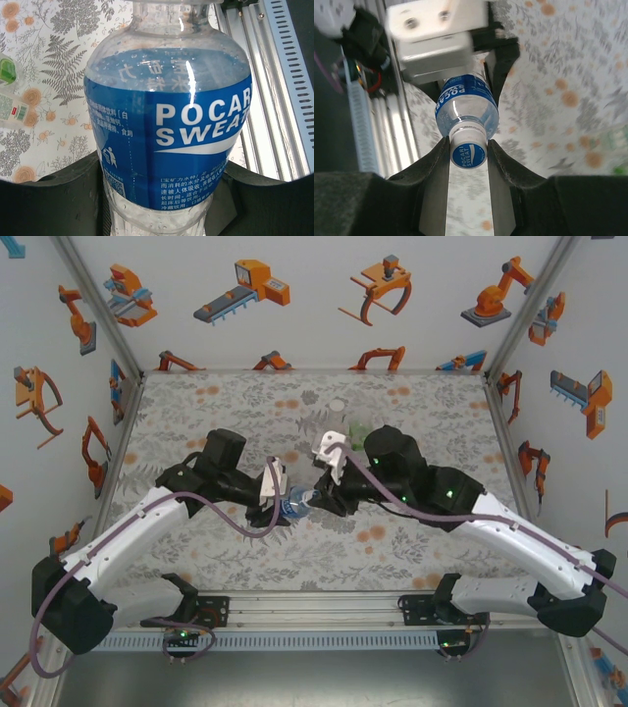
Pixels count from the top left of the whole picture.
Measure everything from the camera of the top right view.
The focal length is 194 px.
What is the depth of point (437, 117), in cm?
18.7
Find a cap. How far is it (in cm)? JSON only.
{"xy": [468, 150], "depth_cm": 14.5}
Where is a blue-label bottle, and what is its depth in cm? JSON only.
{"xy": [466, 105], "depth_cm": 17.2}
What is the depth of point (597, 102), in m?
0.46
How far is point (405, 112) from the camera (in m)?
0.46
